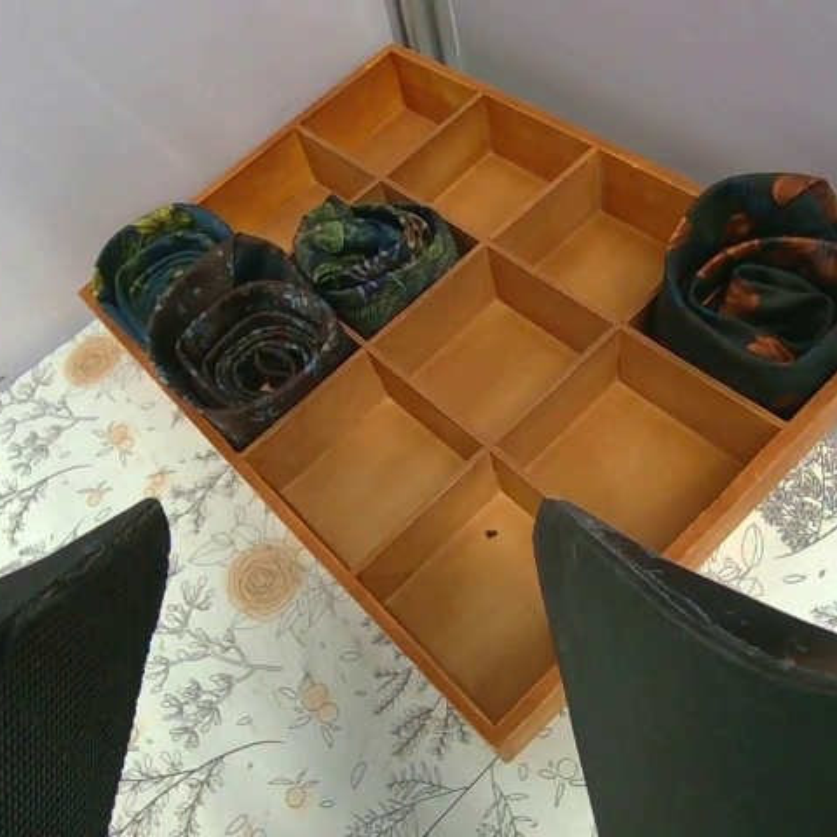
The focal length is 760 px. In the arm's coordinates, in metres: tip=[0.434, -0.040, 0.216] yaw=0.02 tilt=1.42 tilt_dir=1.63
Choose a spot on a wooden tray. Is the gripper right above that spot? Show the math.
Wooden tray: pixel (476, 436)
Going straight down, the gripper lands at: (473, 695)
Error right in the picture ≈ 0.010 m
Error up in the picture ≈ 0.113 m
Picture right, in the arm's axes = (cos(yaw), sin(yaw)) = (cos(0.02), sin(0.02)) = (1.000, 0.020)
Picture up, in the arm's axes = (-sin(yaw), cos(yaw)) = (-0.020, 1.000)
Move = error right * picture right + error up * picture up = 0.010 * (1.000, 0.020) + 0.113 * (-0.020, 1.000) = (0.008, 0.113) m
New position = tip + move = (0.434, -0.040) + (0.008, 0.113) = (0.442, 0.073) m
Length of the move = sqrt(0.008^2 + 0.113^2) = 0.113 m
Lined up (within 0.02 m)? 0.113 >= 0.02, so no
